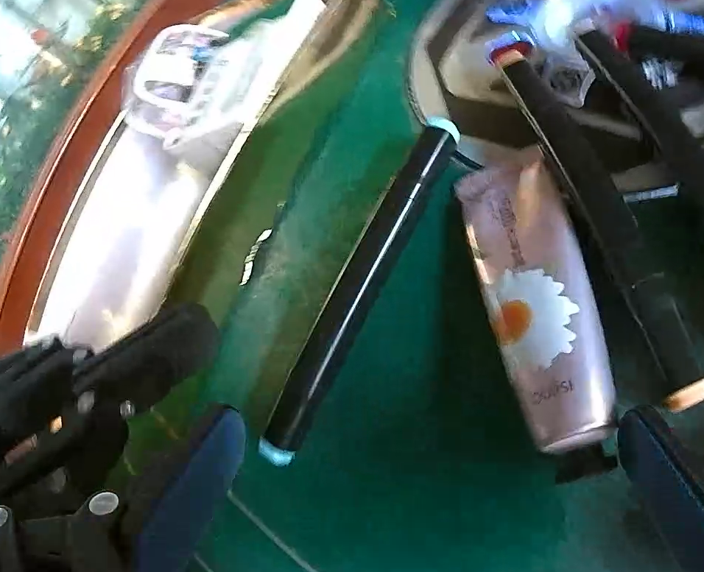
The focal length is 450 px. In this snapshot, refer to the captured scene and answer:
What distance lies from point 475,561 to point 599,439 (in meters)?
0.056

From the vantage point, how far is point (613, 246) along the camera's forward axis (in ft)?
0.370

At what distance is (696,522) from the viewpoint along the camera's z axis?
0.187ft

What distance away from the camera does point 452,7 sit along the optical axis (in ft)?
0.687

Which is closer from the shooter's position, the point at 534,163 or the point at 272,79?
the point at 534,163

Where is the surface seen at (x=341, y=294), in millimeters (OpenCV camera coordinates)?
(-4, 3, 165)

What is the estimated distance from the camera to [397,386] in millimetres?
156

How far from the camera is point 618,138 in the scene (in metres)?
0.134

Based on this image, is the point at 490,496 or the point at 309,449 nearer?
the point at 490,496

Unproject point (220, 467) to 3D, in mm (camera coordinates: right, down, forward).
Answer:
(-33, 43, 99)

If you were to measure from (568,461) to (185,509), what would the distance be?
0.100 metres

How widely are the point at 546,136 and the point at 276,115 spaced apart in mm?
119

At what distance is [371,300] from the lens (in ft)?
0.541

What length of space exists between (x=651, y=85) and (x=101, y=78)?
3.565ft

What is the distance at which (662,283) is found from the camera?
101mm

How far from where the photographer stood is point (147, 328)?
138mm

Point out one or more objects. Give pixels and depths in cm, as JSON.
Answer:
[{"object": "daisy-printed tube", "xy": [534, 313], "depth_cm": 11.9}]

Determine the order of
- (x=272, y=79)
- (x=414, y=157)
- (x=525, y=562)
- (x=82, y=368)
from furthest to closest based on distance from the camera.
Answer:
(x=272, y=79) > (x=414, y=157) > (x=82, y=368) > (x=525, y=562)
